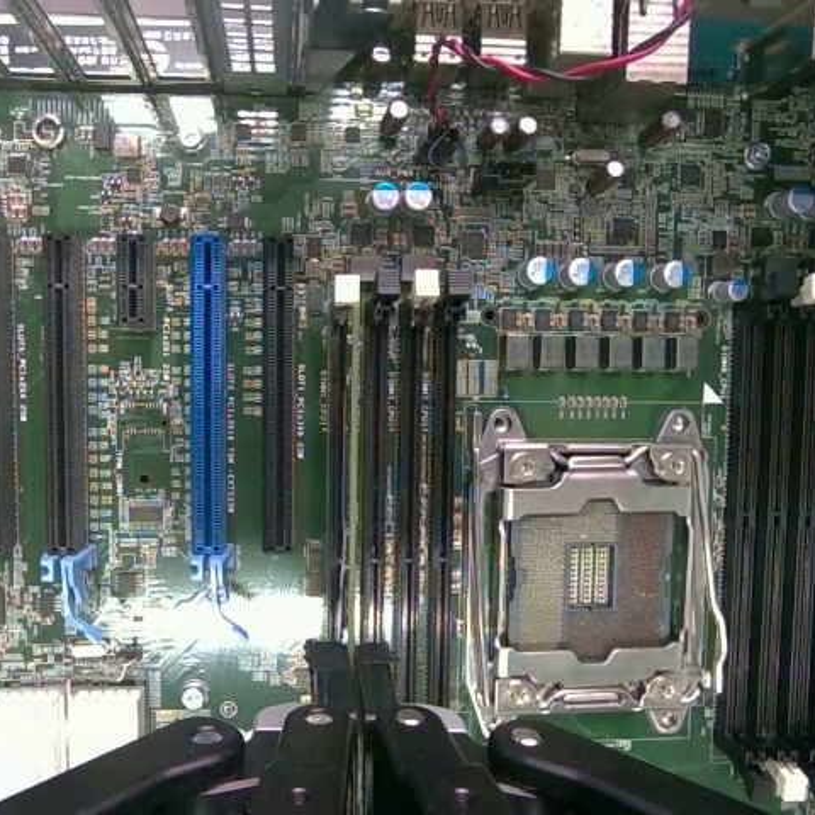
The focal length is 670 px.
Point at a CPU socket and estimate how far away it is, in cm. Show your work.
Location: (588, 567)
Opposite edges: (594, 709), (596, 441)
Size in pixels = √((596 − 594)² + (709 − 441)²) = 268 px
True size ≈ 8.3 cm
Distance = focal length × true size ÷ size in pixels = 670 × 8.3 ÷ 268 = 20.8 cm
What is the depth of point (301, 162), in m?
0.196
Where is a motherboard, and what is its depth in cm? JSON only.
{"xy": [264, 377], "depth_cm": 19.8}
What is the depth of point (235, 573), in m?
0.201
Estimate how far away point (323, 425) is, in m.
0.200
